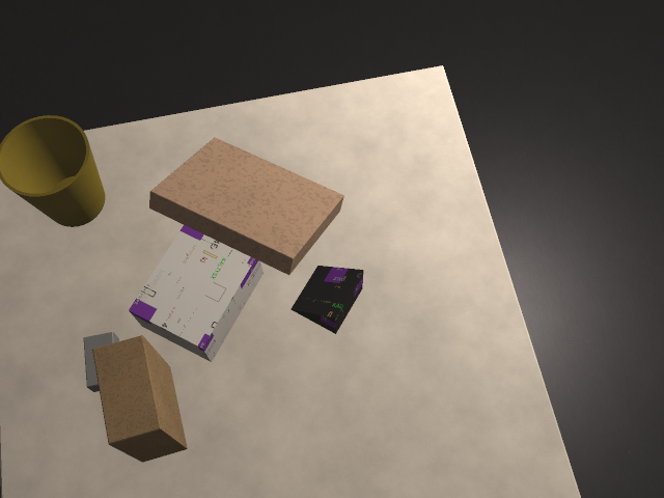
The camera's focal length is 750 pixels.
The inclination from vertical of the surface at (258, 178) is 63 degrees.
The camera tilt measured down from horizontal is 67 degrees.
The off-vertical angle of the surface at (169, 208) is 28 degrees.
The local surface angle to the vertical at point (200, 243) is 90 degrees.
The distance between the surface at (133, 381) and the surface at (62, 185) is 11.3 inches.
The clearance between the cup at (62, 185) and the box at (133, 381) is 6.4 inches.
